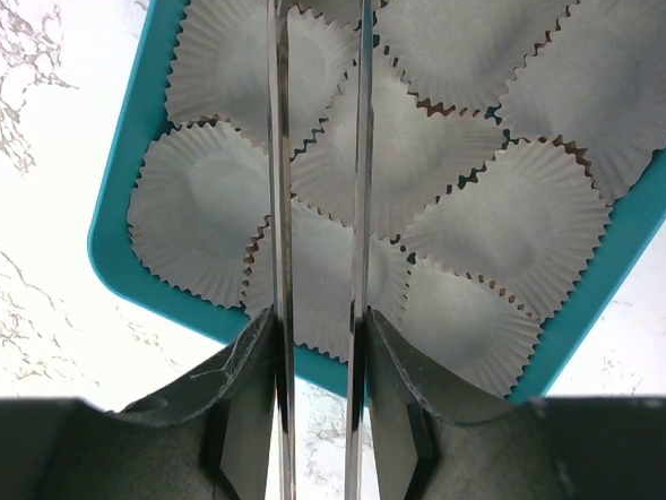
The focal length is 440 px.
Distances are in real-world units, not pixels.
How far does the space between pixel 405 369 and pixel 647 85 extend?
0.158 meters

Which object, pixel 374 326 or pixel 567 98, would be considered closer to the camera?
pixel 374 326

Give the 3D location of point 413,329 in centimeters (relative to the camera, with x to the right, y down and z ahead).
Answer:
(3.8, 3.8, 21.1)

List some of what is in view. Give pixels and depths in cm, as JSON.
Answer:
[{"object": "teal box", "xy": [136, 155], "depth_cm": 17.6}]

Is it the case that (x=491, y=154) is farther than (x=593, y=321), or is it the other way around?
(x=491, y=154)

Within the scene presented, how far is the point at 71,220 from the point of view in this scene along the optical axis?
227mm

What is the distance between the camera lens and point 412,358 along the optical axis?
9.9cm

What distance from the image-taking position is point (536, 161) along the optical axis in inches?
6.80

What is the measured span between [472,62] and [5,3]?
0.698ft

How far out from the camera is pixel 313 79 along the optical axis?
0.179 metres

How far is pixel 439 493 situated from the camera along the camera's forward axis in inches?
2.34

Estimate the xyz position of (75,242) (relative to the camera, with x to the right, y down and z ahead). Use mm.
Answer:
(-136, -4, 230)

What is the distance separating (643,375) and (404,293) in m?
0.135

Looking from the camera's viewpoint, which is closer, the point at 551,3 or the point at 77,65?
the point at 551,3

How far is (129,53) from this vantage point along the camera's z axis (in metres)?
0.204

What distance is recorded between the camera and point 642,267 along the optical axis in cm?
20.7

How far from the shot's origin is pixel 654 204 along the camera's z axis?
0.504ft

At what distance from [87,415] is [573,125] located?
0.188 m
